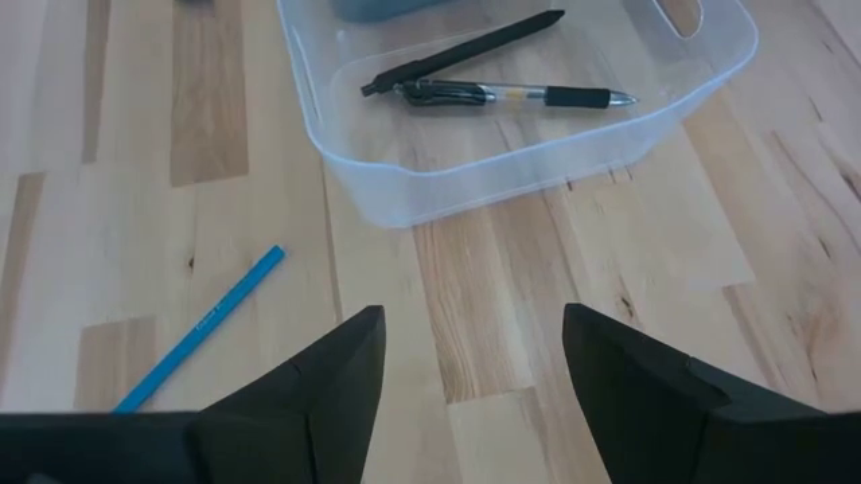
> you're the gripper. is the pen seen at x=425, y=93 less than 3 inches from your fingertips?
Nope.
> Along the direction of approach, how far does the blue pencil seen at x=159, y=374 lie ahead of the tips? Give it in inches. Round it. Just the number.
3
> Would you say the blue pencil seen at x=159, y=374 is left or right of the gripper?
left
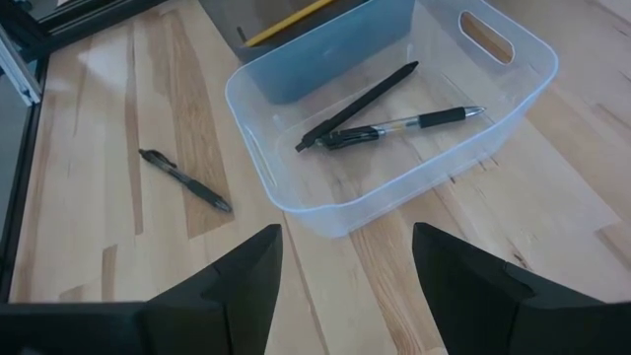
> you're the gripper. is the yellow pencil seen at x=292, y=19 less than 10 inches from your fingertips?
Nope.
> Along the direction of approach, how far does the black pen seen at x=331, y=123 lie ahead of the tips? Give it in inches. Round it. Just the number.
8
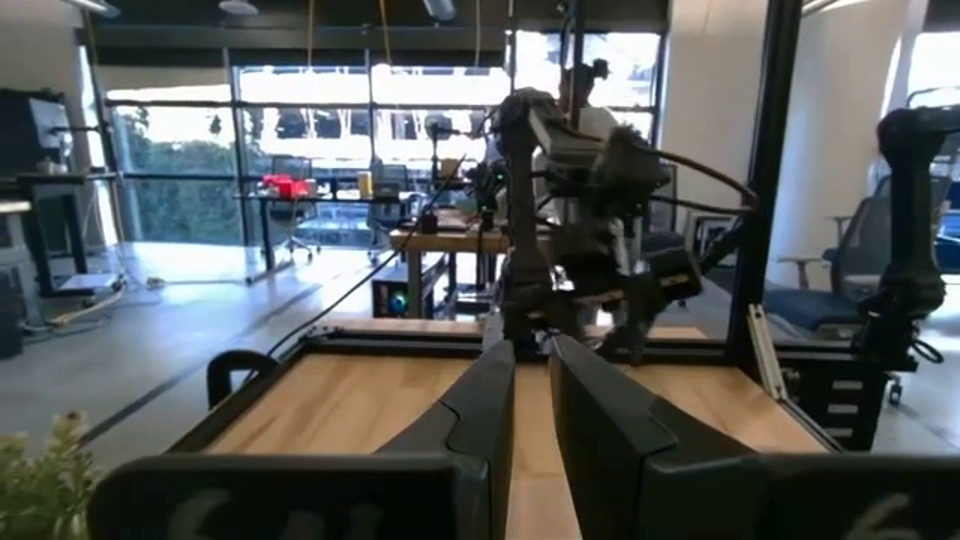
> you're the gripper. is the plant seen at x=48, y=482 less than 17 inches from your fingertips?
Yep.
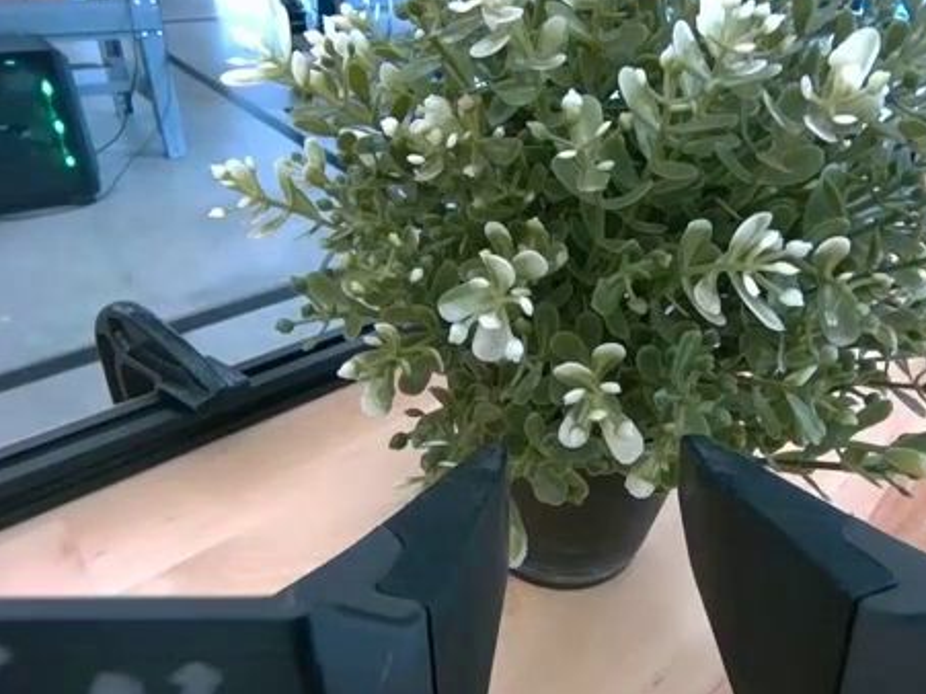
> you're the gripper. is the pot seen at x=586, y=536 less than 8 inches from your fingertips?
Yep.
